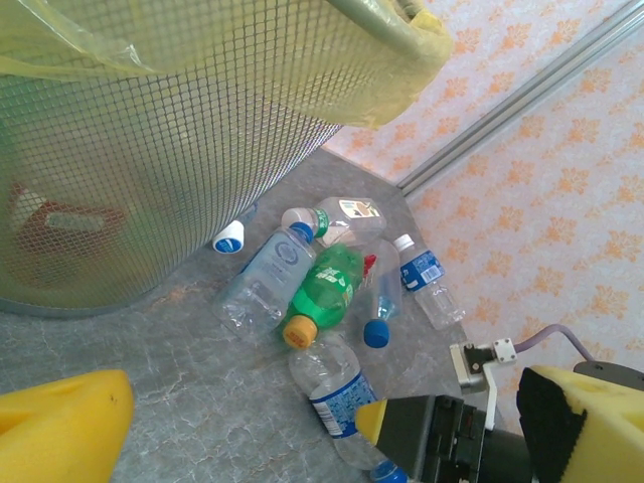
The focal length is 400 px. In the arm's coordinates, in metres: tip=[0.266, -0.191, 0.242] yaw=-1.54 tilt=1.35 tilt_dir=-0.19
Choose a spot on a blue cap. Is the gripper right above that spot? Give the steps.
Blue cap: pixel (376, 331)
Spot straight below the gripper: below the image
Gap right in the image ≈ 0.260 m
Gap up in the image ≈ 0.224 m
Image right, in the arm's axes = (cos(yaw), sin(yaw)) = (cos(-1.54), sin(-1.54)) = (0.031, -1.000)
Image up, in the arm's axes = (-sin(yaw), cos(yaw)) = (1.000, 0.031)
Move = gap right * image right + gap up * image up = 0.260 * (0.031, -1.000) + 0.224 * (1.000, 0.031) = (0.232, -0.253) m
New position = tip + move = (0.266, -0.191) + (0.232, -0.253) = (0.498, -0.444) m
Length of the move = sqrt(0.232^2 + (-0.253)^2) = 0.343 m
Lined up (within 0.02 m)? 0.343 >= 0.02, so no
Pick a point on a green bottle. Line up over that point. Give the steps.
Green bottle: pixel (320, 302)
Spot straight below the gripper: below the image
Gap right in the image ≈ 0.162 m
Gap up in the image ≈ 0.210 m
Image right, in the arm's axes = (cos(yaw), sin(yaw)) = (cos(-1.54), sin(-1.54)) = (0.031, -1.000)
Image up, in the arm's axes = (-sin(yaw), cos(yaw)) = (1.000, 0.031)
Move = gap right * image right + gap up * image up = 0.162 * (0.031, -1.000) + 0.210 * (1.000, 0.031) = (0.215, -0.155) m
New position = tip + move = (0.266, -0.191) + (0.215, -0.155) = (0.481, -0.346) m
Length of the move = sqrt(0.215^2 + (-0.155)^2) = 0.265 m
Lined up before moving (within 0.02 m)? 0.265 >= 0.02, so no
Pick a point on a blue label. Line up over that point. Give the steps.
Blue label: pixel (336, 408)
Spot straight below the gripper: below the image
Gap right in the image ≈ 0.200 m
Gap up in the image ≈ 0.117 m
Image right, in the arm's axes = (cos(yaw), sin(yaw)) = (cos(-1.54), sin(-1.54)) = (0.031, -1.000)
Image up, in the arm's axes = (-sin(yaw), cos(yaw)) = (1.000, 0.031)
Move = gap right * image right + gap up * image up = 0.200 * (0.031, -1.000) + 0.117 * (1.000, 0.031) = (0.123, -0.196) m
New position = tip + move = (0.266, -0.191) + (0.123, -0.196) = (0.389, -0.387) m
Length of the move = sqrt(0.123^2 + (-0.196)^2) = 0.231 m
Lined up before moving (within 0.02 m)? 0.231 >= 0.02, so no
